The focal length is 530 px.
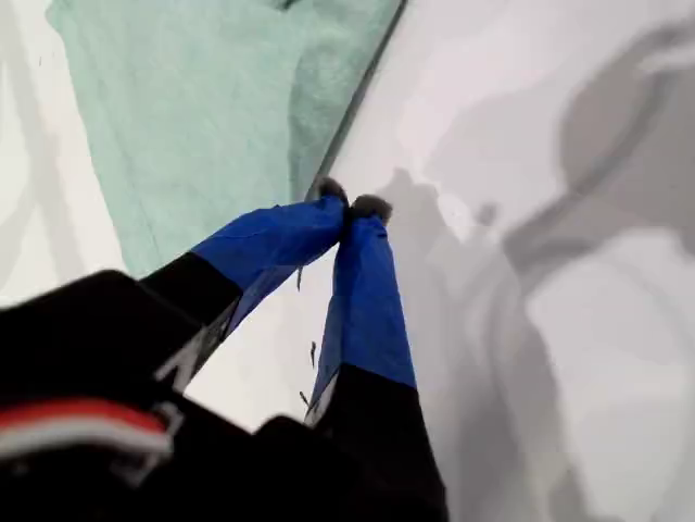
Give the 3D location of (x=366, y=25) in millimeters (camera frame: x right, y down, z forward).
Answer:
(9, -90, 205)

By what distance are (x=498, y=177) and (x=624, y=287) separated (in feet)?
0.177

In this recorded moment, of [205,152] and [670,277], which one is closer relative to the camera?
[670,277]

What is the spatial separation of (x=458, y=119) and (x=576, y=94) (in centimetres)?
4.0

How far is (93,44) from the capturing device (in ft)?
1.053

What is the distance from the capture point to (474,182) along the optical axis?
0.631 feet

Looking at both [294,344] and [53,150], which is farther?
[53,150]

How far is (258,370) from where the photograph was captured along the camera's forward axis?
0.846 feet

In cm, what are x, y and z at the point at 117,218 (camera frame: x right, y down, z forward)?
(-13.5, -2.6, 32.0)

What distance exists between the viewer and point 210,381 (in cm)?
27.9

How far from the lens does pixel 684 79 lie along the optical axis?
15.5 cm

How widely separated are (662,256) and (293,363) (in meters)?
0.153

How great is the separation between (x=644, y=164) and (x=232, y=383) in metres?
0.203

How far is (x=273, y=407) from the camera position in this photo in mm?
253

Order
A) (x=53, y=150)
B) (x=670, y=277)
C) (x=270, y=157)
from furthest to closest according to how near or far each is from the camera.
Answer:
1. (x=53, y=150)
2. (x=270, y=157)
3. (x=670, y=277)

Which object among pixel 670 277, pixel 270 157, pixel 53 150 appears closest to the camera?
pixel 670 277

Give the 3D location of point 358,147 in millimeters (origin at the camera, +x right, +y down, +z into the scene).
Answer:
(6, -47, 221)

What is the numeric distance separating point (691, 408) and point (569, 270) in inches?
2.03

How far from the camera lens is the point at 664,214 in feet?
0.521

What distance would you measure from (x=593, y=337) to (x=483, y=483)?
66mm

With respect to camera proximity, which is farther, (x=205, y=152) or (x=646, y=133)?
(x=205, y=152)

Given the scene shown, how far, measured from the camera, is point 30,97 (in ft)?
1.254

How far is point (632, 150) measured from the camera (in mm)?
163
